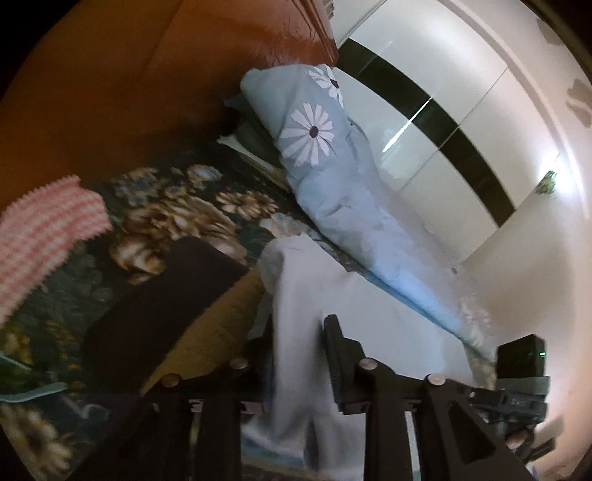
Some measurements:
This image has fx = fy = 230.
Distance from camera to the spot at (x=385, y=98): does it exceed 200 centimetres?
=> no
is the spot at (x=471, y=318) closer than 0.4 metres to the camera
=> no
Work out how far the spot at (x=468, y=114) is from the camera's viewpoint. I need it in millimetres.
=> 1135 millimetres
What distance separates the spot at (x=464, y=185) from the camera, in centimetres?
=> 148.0 centimetres
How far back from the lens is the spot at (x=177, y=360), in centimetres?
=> 12.4 centimetres
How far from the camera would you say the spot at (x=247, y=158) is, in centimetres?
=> 53.6 centimetres
